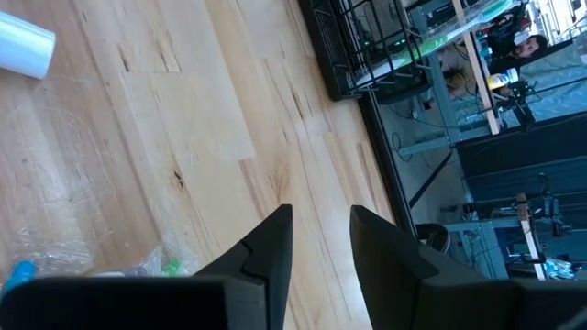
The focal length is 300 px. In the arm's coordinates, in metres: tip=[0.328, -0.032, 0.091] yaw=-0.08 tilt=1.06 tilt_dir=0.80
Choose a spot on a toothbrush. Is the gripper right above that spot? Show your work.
Toothbrush: at (433, 44)
Where the gripper would land: (174, 242)
Gap right in the picture: about 0.214 m
Gap up in the picture: about 0.231 m
Picture right, in the arm's axes = (cos(yaw), sin(yaw)) = (cos(-0.08), sin(-0.08)) = (0.997, -0.080)
Picture up, in the arm's axes = (-sin(yaw), cos(yaw)) = (0.080, 0.997)
Move = gap right * picture right + gap up * picture up = 0.214 * (0.997, -0.080) + 0.231 * (0.080, 0.997) = (0.232, 0.213) m
New position = tip + move = (0.328, -0.032) + (0.232, 0.213) = (0.560, 0.181) m
Distance to move = sqrt(0.232^2 + 0.213^2) = 0.315 m
Lined up (within 0.02 m)? 0.315 >= 0.02, so no
